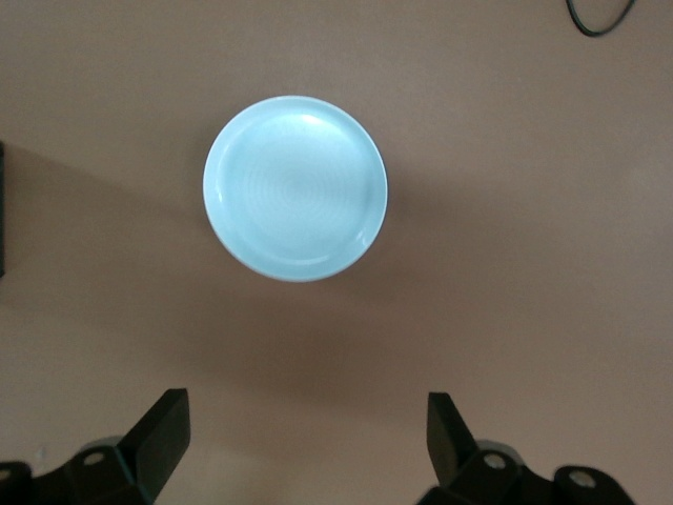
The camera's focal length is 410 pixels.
Question: Would you mind estimating how wide the plate is? Answer in centimeters.
Answer: 18.6 cm

Question: If I'm looking through this camera, how far away is the plate? Answer in centimeters.
Answer: 42.2 cm

